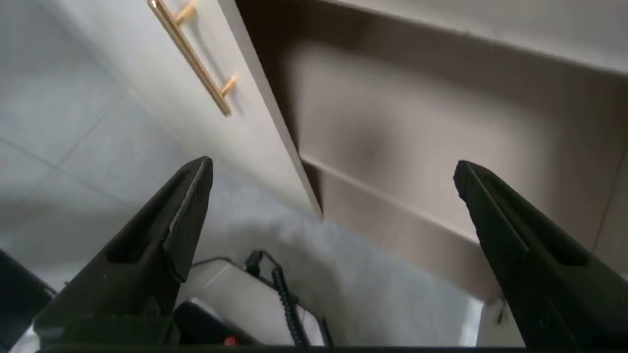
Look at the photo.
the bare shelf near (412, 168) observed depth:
0.51m
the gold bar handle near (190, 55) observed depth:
0.31m
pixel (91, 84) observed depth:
0.63m
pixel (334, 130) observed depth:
0.56m
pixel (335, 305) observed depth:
0.83m
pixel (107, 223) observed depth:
0.82m
